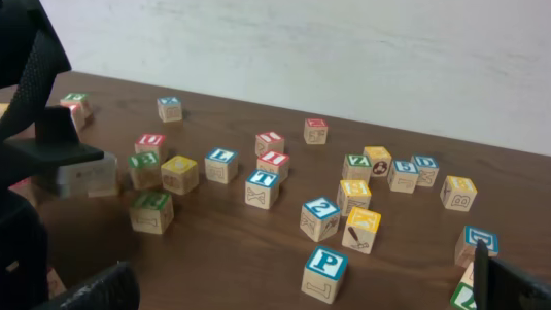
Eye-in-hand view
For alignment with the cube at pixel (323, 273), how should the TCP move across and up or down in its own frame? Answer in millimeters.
right 15, down 116
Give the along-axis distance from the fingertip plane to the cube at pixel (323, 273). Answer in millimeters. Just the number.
139
